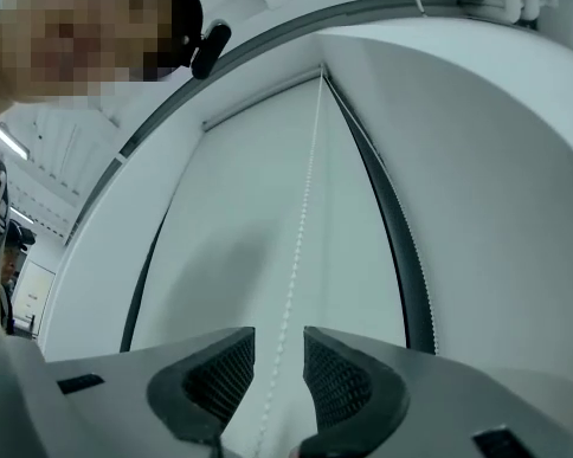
(1) Of the point at (235, 94) and the point at (429, 202), which one is farther from the camera?
Solution: the point at (235, 94)
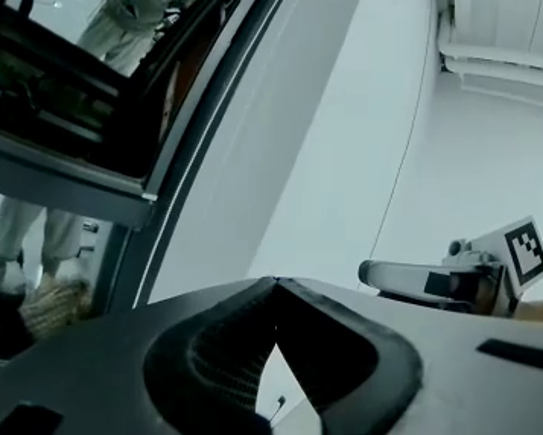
(2) Of the point at (186, 35) and the point at (425, 288), which one is farther from the camera?
Solution: the point at (186, 35)
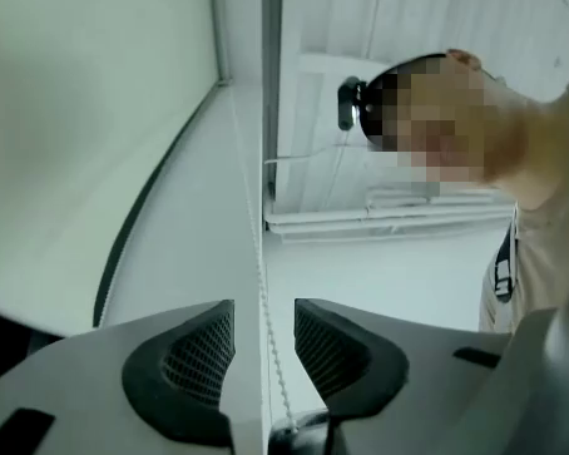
(3) Of the point at (293, 267) and the point at (99, 142), which one is farther from the camera?
Solution: the point at (293, 267)
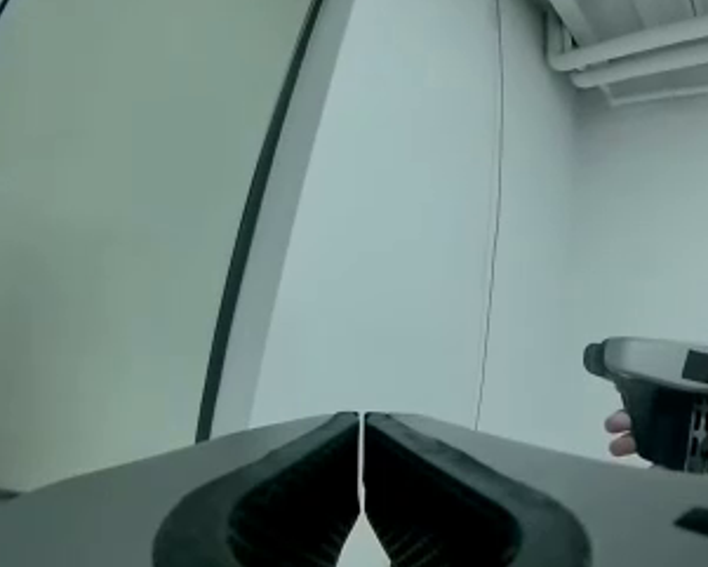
(4) Of the point at (361, 144) and the point at (457, 227), which one is farther from the camera?
Solution: the point at (457, 227)
